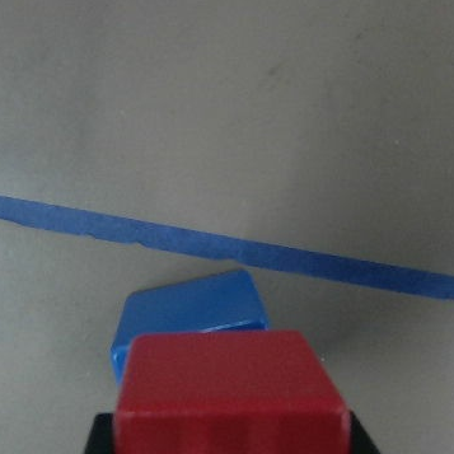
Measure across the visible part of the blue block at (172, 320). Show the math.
True size ~ 5.0 cm
Opposite edges: (114, 342), (256, 290)
Size in pixels = sqrt((256 - 114)**2 + (342 - 290)**2) = 151 px
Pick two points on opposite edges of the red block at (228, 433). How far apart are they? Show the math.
True size ~ 5.3 cm
Opposite edges: (115, 433), (349, 433)
Size in pixels = 349 - 115 = 234 px
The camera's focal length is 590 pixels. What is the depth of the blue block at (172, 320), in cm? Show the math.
Depth = focal length * true size / size in pixels = 590 * 5.0 / 151 = 19.5 cm
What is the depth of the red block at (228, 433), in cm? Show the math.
Depth = focal length * true size / size in pixels = 590 * 5.3 / 234 = 13.4 cm
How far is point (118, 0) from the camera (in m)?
0.202
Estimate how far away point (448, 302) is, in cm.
22.6
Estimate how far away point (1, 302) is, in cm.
22.8
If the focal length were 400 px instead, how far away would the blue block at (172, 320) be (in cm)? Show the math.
Depth = focal length * true size / size in pixels = 400 * 5.0 / 151 = 13.2 cm
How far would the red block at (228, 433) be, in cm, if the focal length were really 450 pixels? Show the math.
Depth = focal length * true size / size in pixels = 450 * 5.3 / 234 = 10.2 cm
